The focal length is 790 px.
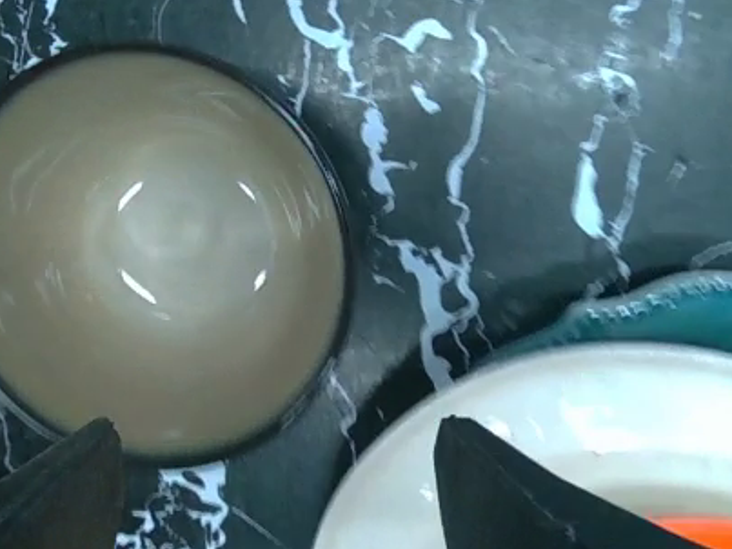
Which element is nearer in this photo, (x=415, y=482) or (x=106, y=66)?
(x=106, y=66)

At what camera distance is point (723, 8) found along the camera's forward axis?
0.259 meters

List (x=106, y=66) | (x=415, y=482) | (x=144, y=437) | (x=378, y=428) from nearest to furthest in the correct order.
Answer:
(x=106, y=66)
(x=144, y=437)
(x=415, y=482)
(x=378, y=428)

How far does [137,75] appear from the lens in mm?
216

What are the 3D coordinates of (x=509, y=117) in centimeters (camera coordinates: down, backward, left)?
(-5.1, -26.9, -4.6)

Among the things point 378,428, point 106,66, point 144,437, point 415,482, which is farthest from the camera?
point 378,428

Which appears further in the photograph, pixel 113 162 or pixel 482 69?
pixel 482 69

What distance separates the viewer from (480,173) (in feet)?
0.897

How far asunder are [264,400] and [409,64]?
121 millimetres

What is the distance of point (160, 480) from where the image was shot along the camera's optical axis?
303 millimetres

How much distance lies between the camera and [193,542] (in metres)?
0.308

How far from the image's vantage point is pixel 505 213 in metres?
0.275

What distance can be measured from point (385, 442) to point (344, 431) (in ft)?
0.135

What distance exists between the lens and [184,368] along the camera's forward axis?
0.249 m

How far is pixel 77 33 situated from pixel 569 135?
0.563ft

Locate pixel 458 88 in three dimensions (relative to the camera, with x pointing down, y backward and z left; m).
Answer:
(-0.061, -0.268, -0.030)

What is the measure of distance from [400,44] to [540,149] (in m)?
0.058

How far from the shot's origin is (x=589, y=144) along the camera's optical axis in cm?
26.9

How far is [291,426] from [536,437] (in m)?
0.093

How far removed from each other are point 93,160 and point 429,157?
111 millimetres

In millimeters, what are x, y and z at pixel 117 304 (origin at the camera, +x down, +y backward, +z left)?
(10, -251, 82)

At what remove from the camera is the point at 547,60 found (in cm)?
26.5

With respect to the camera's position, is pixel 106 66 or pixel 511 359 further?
pixel 511 359
